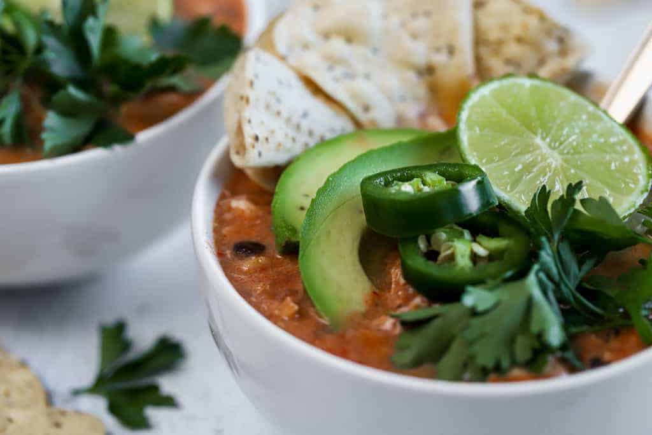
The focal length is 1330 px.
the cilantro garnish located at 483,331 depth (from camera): 0.314 m
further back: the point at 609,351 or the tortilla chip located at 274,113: the tortilla chip located at 274,113
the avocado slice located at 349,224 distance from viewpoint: 0.357 m
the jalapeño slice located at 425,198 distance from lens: 0.333 m
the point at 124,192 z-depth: 0.451 m
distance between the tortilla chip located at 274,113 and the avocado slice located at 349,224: 0.063 m
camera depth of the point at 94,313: 0.481 m
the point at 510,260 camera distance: 0.330 m
